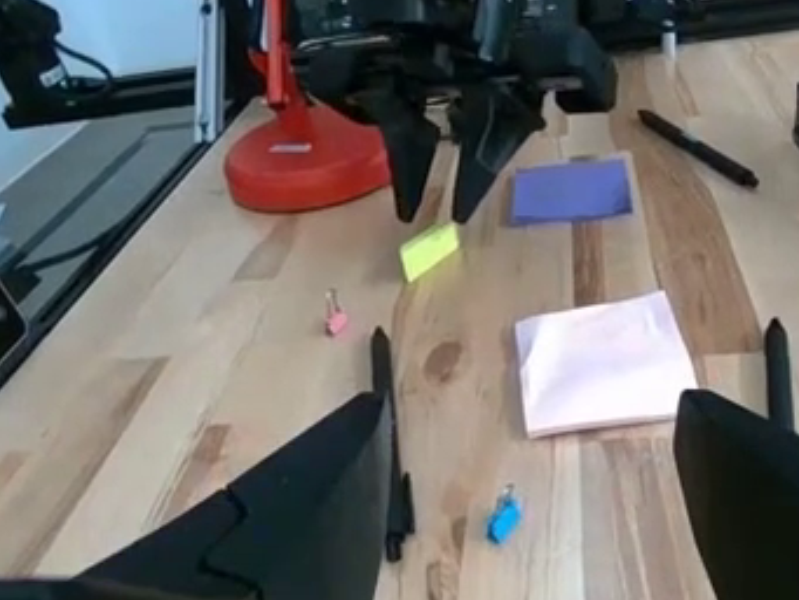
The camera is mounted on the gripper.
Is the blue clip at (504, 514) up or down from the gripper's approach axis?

Down

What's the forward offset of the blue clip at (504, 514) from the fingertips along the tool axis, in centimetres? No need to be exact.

About 15 centimetres

